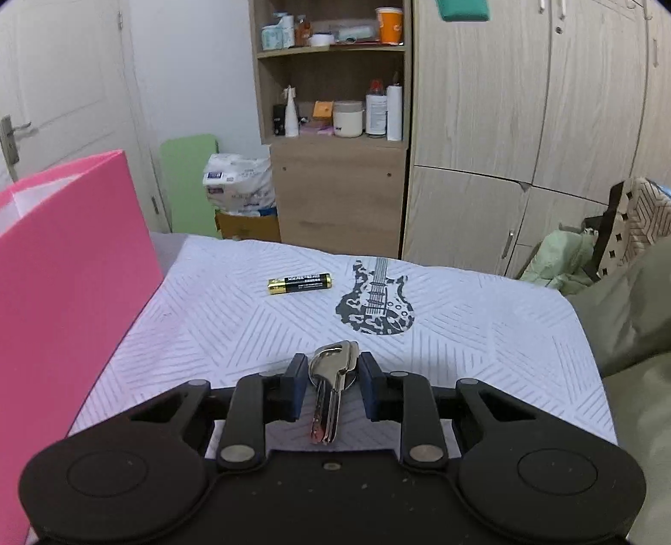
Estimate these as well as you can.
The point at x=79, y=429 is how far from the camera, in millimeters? That's 125 millimeters.
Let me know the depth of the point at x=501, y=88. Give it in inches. It's about 27.5 inches away.
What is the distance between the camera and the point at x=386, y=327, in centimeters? Approximately 19.9 centimeters.
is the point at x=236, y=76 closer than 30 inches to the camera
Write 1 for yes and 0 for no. 0
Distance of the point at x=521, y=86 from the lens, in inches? Close to 26.5 inches.
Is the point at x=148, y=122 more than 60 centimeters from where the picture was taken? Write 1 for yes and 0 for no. 1
